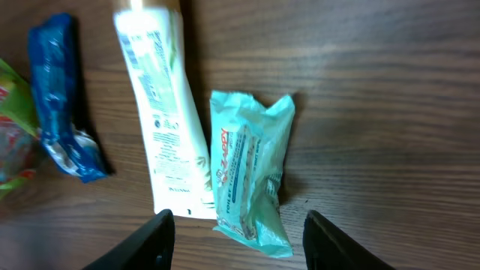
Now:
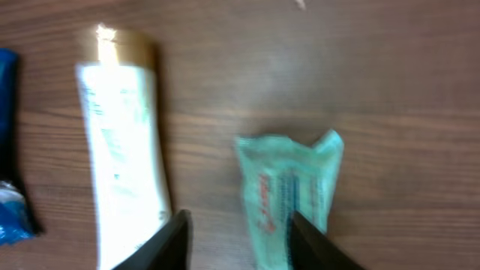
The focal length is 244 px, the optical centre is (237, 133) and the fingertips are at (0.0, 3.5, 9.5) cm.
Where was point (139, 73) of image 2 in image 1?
[162, 13]
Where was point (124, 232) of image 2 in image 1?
[169, 175]
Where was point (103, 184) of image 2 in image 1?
[147, 131]
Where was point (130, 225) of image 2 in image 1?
[173, 169]
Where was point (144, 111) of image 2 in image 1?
[171, 54]
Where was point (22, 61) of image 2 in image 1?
[78, 23]
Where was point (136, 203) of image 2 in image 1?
[176, 149]
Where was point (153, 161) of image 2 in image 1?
[185, 107]
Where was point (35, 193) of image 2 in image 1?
[104, 140]
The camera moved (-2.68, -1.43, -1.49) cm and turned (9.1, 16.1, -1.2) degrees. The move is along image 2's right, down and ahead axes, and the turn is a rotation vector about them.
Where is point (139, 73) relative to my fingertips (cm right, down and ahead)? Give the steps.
Same point in image 1: (162, 13)
Lens distortion: small
With the camera's turn undone = (162, 13) rotated by (-9.1, -16.1, 1.2) degrees = (88, 44)
Disparity in x = 88 − 139 = -51 px
Pixels from centre = 88 − 237 = -149 px
Depth = (focal length × move right − pixels from centre × move ahead) / disparity = (244 × (-2.68) − (-149) × (-1.49)) / (-51) = (-653.92 − 222.01) / (-51) = -875.93 / (-51) = 17.2 cm
Right of the camera = (x − centre x) × depth / focal length = (139 − 237) × 17.2 / 244 = -6.9 cm
Down from the camera = (y − centre y) × depth / focal length = (73 − 133) × 17.2 / 244 = -4.2 cm
Offset = (right, down, depth) − fingertips = (-6.9, -4.2, 17.2) − (0.0, 3.5, 9.5) = (-6.9, -7.7, 7.7) cm
Between the fingers? no
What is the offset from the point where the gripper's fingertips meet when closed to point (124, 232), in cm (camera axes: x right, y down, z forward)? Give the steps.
Same point in image 1: (169, 175)
Lens distortion: small
With the camera's turn undone = (169, 175) rotated by (-9.1, -16.1, 1.2) degrees = (79, 223)
Disparity in x = 79 − 124 = -45 px
Pixels from centre = 79 − 237 = -158 px
Depth = (focal length × move right − pixels from centre × move ahead) / disparity = (244 × (-2.68) − (-158) × (-1.49)) / (-45) = (-653.92 − 235.42) / (-45) = -889.34 / (-45) = 19.8 cm
Right of the camera = (x − centre x) × depth / focal length = (124 − 237) × 19.8 / 244 = -9.2 cm
Down from the camera = (y − centre y) × depth / focal length = (232 − 133) × 19.8 / 244 = 8.0 cm
Offset = (right, down, depth) − fingertips = (-9.2, 8.0, 19.8) − (0.0, 3.5, 9.5) = (-9.2, 4.5, 10.3) cm
Between the fingers? no
